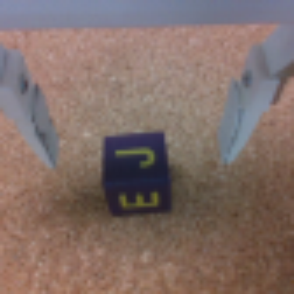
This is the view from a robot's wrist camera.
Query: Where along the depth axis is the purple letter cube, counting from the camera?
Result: 0.193m
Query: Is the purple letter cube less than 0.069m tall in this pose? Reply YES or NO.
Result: YES
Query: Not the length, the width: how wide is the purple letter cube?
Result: 0.033m
